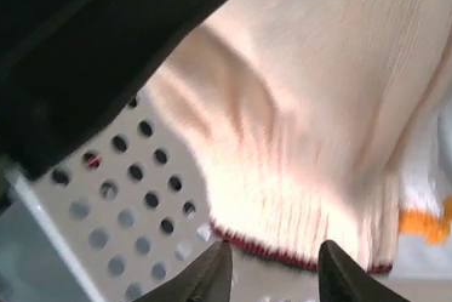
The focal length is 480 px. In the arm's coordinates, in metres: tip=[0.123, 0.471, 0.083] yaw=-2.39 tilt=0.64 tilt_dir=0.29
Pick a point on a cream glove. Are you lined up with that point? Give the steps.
Cream glove: pixel (297, 97)
Going straight down, the gripper lands at: (319, 207)
Gap right in the image ~ -0.012 m
Gap up in the image ~ 0.037 m
Image right, in the arm's axes = (cos(yaw), sin(yaw)) = (cos(-2.39), sin(-2.39)) = (-0.731, -0.683)
Image up, in the arm's axes = (-sin(yaw), cos(yaw)) = (0.683, -0.731)
Move = gap right * image right + gap up * image up = -0.012 * (-0.731, -0.683) + 0.037 * (0.683, -0.731) = (0.034, -0.019) m
Goal = tip + move = (0.123, 0.471) + (0.034, -0.019) = (0.157, 0.452) m
Length of the move = sqrt(0.034**2 + (-0.019)**2) = 0.039 m
Lined up (within 0.02 m)? 0.039 >= 0.02, so no
